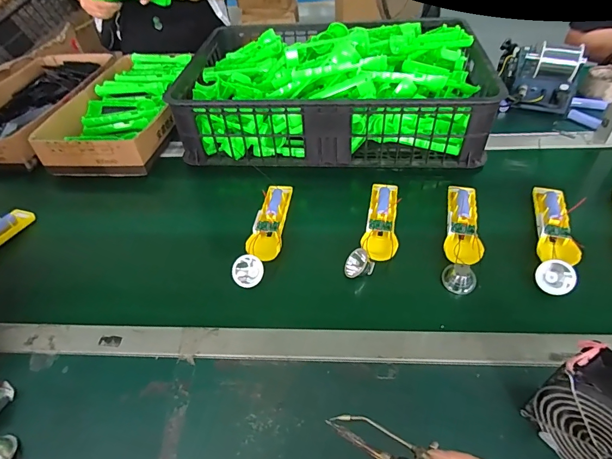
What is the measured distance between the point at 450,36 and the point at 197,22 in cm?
60.2

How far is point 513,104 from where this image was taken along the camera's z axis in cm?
80.7

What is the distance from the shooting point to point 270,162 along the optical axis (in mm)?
730

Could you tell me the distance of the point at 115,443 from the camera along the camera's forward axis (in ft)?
1.333

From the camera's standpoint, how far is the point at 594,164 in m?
0.759

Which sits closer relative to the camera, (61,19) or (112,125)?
(112,125)

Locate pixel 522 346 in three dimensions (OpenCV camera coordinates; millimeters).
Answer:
(260, 141, 464)

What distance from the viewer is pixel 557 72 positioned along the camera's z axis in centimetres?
75.2

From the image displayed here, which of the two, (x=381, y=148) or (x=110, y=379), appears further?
(x=381, y=148)

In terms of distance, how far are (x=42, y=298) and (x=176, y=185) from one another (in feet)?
1.029

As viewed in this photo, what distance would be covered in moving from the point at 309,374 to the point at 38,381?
1.077ft

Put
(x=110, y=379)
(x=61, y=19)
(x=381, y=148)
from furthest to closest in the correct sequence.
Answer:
(x=61, y=19) → (x=381, y=148) → (x=110, y=379)

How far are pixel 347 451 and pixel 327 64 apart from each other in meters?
0.575

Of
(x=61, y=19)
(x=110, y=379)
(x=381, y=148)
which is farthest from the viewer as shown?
(x=61, y=19)

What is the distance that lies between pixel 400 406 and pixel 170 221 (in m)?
0.576

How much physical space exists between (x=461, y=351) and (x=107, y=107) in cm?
84.2

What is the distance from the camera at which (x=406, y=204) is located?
0.771 metres

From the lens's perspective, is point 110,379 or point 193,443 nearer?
point 193,443

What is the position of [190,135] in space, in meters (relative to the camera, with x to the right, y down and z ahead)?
(-0.212, -0.172, 0.709)

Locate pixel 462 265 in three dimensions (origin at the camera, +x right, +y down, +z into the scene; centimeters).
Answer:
(21.2, 4.9, 52.1)

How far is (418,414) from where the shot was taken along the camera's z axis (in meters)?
0.414

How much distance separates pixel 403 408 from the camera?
0.418 metres

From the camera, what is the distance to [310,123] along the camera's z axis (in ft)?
2.212
